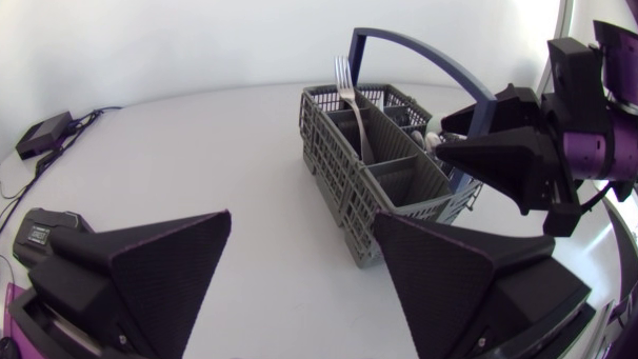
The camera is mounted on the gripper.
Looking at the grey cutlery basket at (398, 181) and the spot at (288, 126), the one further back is the spot at (288, 126).
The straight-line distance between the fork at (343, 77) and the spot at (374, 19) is 39cm.
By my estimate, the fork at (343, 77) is 30cm from the camera.
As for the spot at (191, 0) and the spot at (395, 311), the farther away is the spot at (191, 0).
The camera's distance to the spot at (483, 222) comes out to 31cm.
